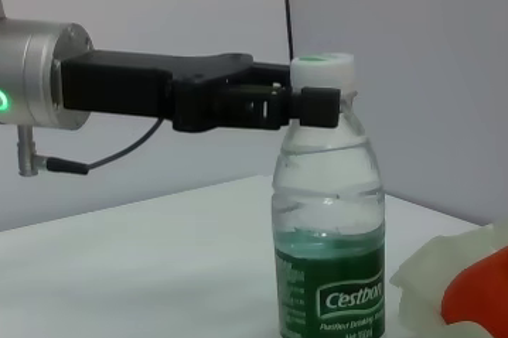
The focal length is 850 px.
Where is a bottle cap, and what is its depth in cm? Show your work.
Position in the image: (333, 71)
Opposite edges: (292, 77), (354, 73)
Size in the image = √((354 − 292)² + (77 − 73)²) = 62 px
Physical size ≈ 3.0 cm
Distance = focal length × physical size ÷ size in the image = 850 × 3.0 ÷ 62 = 41.1 cm
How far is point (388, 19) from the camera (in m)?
0.769
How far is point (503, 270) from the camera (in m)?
0.450
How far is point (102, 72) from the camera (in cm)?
44.2
